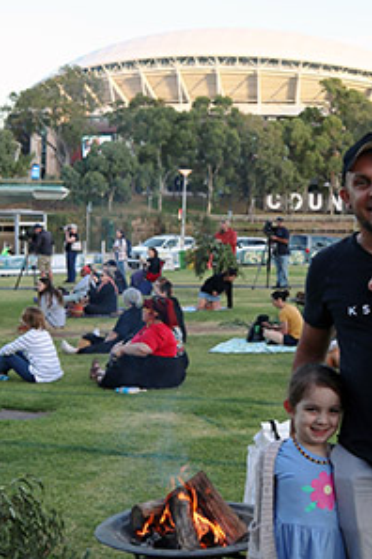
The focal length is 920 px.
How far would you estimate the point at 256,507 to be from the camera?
2.97 metres

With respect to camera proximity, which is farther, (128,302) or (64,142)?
(64,142)

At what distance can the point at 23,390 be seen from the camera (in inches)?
401

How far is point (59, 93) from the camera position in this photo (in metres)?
78.6

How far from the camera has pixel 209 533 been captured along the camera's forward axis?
3.98m

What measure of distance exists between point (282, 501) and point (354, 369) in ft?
1.63

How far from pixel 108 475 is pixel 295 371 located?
362 cm

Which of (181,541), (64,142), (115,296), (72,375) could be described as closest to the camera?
(181,541)

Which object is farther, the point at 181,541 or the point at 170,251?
the point at 170,251

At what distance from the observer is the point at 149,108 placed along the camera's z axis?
226 feet

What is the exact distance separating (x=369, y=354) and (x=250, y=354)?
10220 millimetres

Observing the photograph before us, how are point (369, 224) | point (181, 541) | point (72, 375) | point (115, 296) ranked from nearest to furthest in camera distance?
point (369, 224), point (181, 541), point (72, 375), point (115, 296)

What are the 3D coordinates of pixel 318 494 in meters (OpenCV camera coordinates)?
(0.42, 0.68, 2.87)

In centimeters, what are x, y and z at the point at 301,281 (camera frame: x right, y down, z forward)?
(325, 5, 2594)

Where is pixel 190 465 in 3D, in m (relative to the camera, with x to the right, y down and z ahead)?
(0.03, 1.34, 6.60)

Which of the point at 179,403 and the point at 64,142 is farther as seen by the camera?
the point at 64,142

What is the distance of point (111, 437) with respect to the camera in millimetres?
7699

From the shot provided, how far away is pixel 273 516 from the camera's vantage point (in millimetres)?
2930

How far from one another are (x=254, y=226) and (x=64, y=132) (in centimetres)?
1926

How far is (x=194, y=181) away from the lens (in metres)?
74.2

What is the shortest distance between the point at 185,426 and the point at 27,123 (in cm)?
7266

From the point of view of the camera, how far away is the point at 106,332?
48.9 ft

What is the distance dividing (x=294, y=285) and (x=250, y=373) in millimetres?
13835
